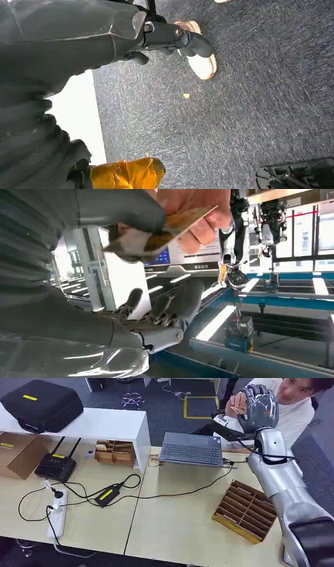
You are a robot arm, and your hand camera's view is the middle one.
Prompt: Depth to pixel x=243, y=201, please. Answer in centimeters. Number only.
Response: 179.4

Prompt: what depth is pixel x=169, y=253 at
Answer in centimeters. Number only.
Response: 803.1

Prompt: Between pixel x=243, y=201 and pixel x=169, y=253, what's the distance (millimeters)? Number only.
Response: 6304

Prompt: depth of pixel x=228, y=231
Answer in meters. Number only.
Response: 1.517

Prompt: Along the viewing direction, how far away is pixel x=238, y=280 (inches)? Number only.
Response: 73.4

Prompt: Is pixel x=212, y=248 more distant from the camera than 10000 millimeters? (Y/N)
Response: N

